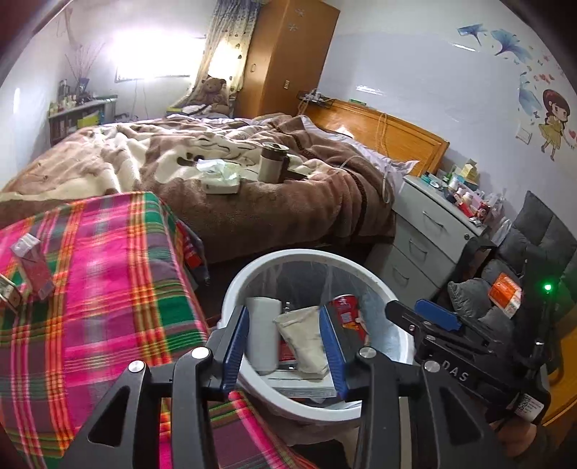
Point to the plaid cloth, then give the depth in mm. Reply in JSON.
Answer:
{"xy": [108, 289], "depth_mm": 192}

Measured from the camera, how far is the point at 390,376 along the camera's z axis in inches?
2.39

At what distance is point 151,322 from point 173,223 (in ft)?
0.96

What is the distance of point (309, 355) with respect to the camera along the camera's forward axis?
10.11 inches

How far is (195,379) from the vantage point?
6.3cm

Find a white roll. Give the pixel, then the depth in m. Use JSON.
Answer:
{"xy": [263, 332], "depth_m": 0.271}

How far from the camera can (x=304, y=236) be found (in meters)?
0.69

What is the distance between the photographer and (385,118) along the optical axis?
3.712 feet

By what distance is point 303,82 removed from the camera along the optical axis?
1.61 metres

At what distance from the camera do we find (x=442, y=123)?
89.6cm

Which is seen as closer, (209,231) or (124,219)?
(124,219)

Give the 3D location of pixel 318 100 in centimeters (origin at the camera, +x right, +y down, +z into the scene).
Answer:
(26.2, -123.9, 147.8)

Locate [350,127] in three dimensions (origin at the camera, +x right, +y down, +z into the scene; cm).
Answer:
(46.6, -92.0, 139.2)

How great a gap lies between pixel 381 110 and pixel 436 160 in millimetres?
616

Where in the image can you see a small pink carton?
(32, 263)

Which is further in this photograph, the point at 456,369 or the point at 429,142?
the point at 429,142

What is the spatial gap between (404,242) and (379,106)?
109.2cm

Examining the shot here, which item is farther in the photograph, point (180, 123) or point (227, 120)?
point (227, 120)

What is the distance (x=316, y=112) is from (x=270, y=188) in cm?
147.4

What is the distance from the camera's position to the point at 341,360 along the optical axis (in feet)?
0.24
